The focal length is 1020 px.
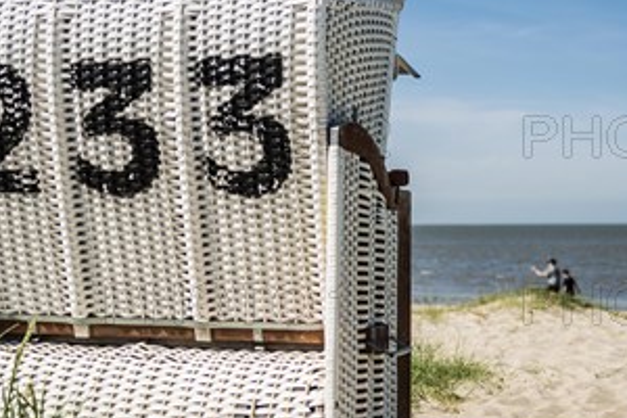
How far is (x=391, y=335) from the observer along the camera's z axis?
4107 mm

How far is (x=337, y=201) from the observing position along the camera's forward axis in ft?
12.2

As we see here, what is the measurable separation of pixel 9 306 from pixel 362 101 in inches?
67.1

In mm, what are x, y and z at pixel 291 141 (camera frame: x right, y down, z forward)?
(-82, -253, 3789)

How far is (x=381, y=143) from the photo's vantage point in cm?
435

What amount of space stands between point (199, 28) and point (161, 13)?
0.55 feet

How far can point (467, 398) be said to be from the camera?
665cm

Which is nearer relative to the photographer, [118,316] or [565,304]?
[118,316]

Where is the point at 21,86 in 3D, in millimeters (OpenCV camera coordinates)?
(-1157, -486, 4043)

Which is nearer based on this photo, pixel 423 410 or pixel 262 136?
pixel 262 136

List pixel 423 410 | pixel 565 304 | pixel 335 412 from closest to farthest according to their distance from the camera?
pixel 335 412 → pixel 423 410 → pixel 565 304

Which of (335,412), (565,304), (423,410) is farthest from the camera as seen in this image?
(565,304)

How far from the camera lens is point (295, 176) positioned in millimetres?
3813

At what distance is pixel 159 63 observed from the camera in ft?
12.7

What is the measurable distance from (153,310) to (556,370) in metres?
4.52

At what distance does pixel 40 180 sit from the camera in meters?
4.10

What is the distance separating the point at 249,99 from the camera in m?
3.78

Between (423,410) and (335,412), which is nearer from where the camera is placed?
(335,412)

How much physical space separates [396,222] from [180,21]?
1207 mm

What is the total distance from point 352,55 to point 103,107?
997mm

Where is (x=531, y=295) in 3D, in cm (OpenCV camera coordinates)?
(266, 106, 1249)

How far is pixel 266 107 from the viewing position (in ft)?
12.4

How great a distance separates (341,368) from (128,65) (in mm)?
1414
